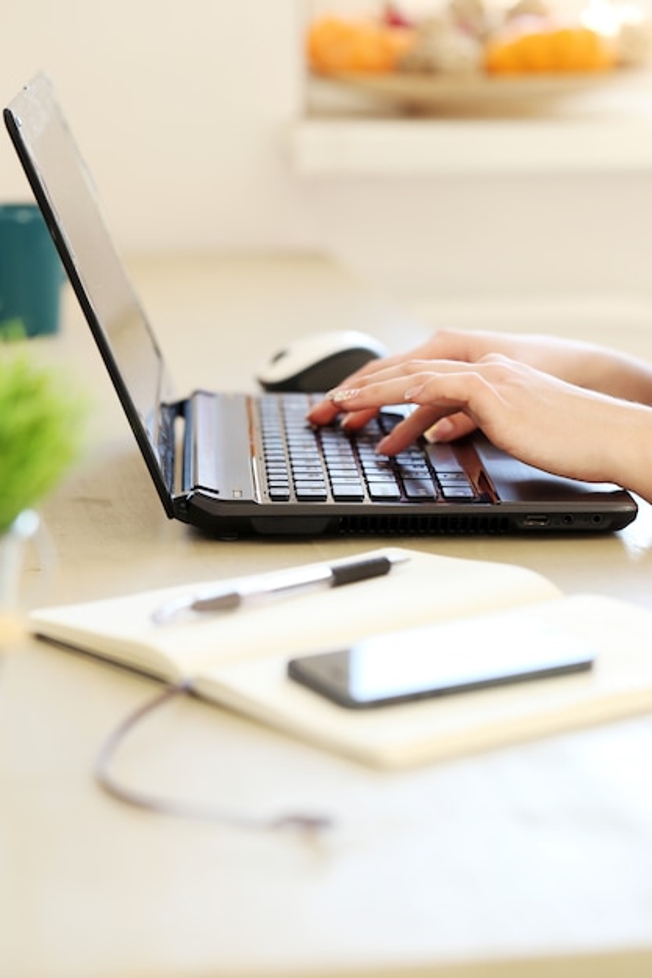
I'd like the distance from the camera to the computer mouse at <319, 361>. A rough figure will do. Estimated at 153 centimetres.
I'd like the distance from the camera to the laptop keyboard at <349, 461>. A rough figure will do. Estimated at 127 centimetres.
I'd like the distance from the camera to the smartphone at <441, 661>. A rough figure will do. Estimated at 98 centimetres.
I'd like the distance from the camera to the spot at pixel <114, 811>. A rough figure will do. Estimated at 88 centimetres.
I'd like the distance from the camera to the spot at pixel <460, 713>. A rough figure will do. Estimated at 95 centimetres.
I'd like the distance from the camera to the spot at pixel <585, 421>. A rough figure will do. Estimated at 124 centimetres.
